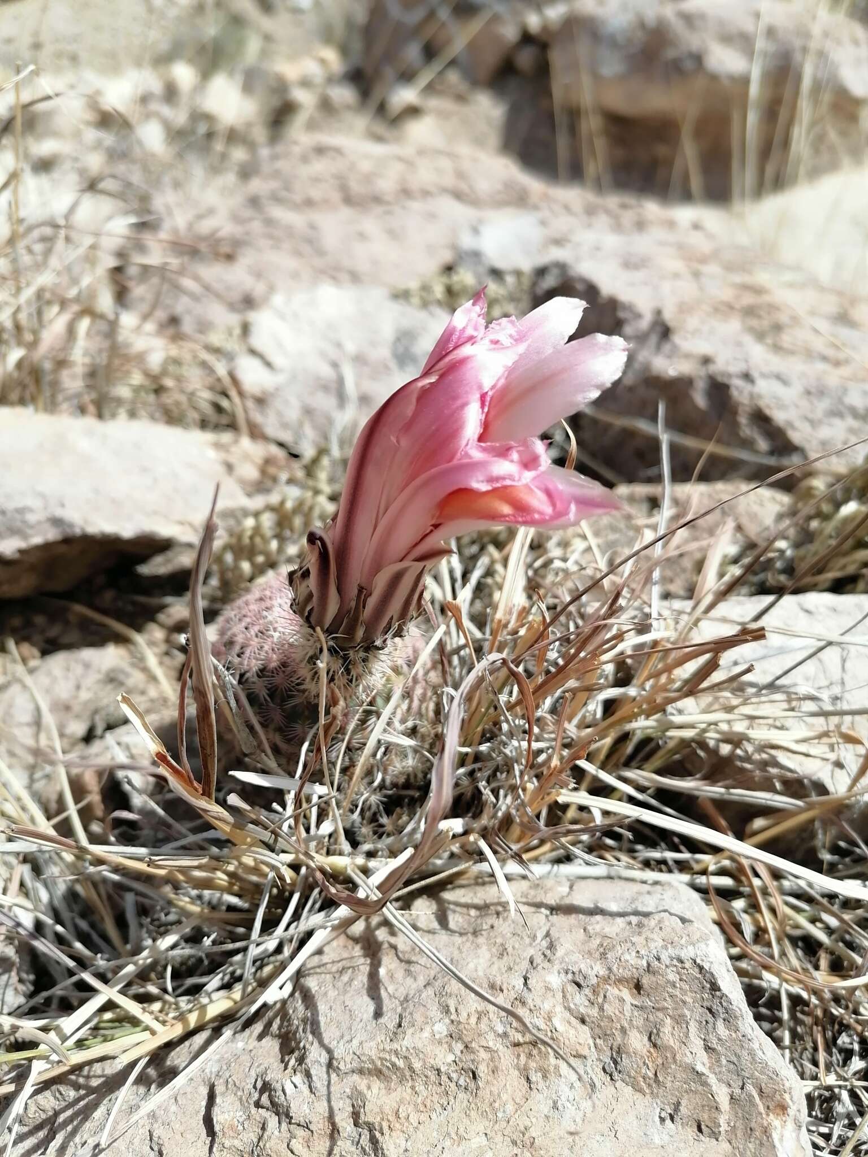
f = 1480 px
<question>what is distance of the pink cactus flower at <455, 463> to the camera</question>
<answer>24.0 cm</answer>
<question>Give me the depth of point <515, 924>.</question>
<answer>28.1 cm</answer>
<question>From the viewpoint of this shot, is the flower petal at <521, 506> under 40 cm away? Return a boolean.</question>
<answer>True</answer>
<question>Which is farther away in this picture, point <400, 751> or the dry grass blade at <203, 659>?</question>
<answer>Point <400, 751></answer>
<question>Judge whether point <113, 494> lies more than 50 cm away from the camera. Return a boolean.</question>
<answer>False</answer>
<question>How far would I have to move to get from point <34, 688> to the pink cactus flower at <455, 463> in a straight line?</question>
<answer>15.0 cm</answer>
